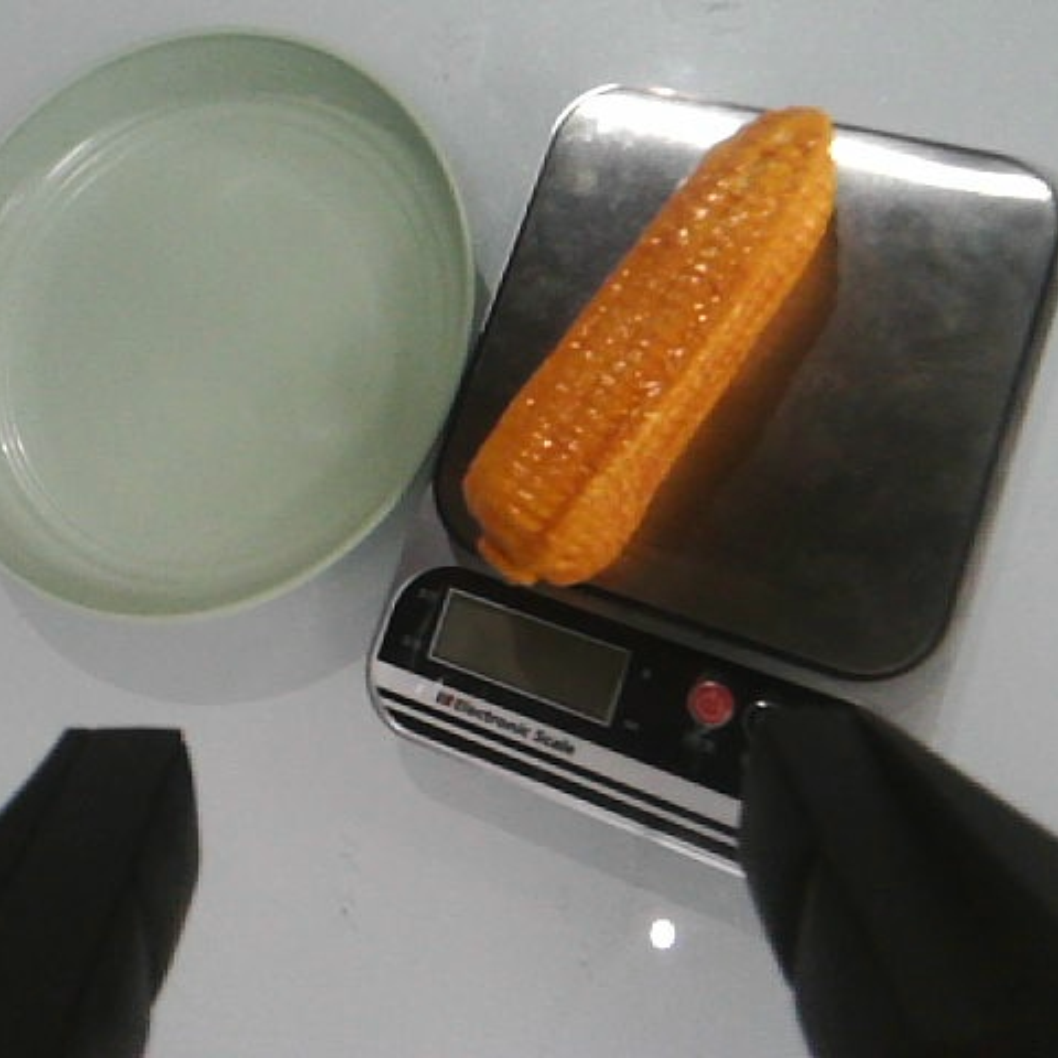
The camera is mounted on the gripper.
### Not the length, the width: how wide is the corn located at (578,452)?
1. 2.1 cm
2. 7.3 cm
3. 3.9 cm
3.

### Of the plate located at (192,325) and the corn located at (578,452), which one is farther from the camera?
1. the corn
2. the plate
2.

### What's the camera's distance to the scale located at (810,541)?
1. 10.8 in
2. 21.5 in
1.

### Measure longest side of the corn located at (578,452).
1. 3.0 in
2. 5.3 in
2.

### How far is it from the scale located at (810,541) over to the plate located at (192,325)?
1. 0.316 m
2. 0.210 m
2.

